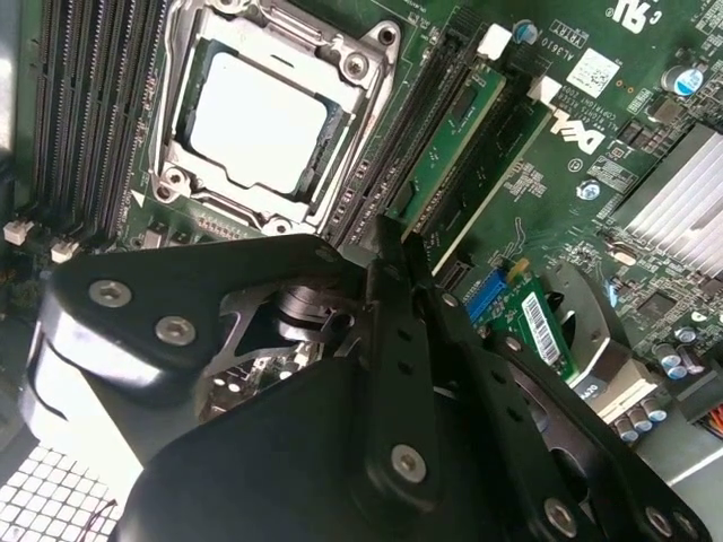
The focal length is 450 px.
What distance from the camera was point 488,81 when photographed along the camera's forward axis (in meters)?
0.142

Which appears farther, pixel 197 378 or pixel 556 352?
pixel 556 352

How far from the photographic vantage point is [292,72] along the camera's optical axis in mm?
152

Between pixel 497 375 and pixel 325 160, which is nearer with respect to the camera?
pixel 497 375

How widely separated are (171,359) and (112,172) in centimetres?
14.7

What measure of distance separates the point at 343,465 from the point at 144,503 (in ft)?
0.092

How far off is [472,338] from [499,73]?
8.3 centimetres

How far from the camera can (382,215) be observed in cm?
16.9

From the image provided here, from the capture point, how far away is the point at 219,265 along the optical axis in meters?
0.094

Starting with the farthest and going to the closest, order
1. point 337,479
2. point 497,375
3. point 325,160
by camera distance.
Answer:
1. point 325,160
2. point 497,375
3. point 337,479

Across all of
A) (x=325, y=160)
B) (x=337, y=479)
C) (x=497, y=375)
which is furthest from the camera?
(x=325, y=160)

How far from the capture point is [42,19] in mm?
155

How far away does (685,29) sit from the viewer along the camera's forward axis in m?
0.140

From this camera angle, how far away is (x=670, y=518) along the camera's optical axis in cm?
8.2

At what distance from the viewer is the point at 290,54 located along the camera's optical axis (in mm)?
149

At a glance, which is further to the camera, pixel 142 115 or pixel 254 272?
pixel 142 115

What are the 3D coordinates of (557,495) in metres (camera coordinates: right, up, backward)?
(0.032, -0.036, -0.071)

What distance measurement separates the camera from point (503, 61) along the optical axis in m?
0.145

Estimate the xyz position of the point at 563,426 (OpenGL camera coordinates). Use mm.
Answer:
(47, -36, -102)

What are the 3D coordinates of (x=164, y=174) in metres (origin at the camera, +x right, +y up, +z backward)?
(-0.078, 0.037, -0.178)

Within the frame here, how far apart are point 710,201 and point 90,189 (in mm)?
240

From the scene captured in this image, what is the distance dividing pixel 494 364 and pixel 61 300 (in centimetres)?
8.4

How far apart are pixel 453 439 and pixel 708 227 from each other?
14.0cm
